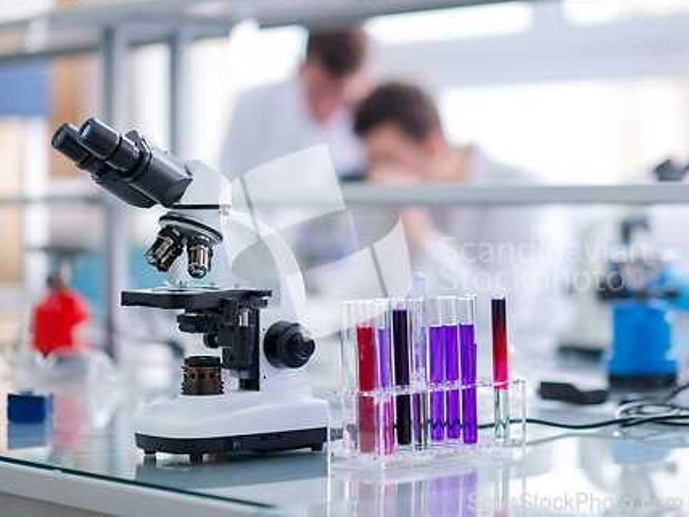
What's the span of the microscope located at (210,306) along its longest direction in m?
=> Around 0.4 m, longest side.
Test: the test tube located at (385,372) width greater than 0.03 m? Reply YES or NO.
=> NO
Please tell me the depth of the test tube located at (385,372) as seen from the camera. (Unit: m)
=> Roughly 1.3 m.
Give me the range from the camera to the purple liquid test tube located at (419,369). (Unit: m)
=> 1.3 m or so.
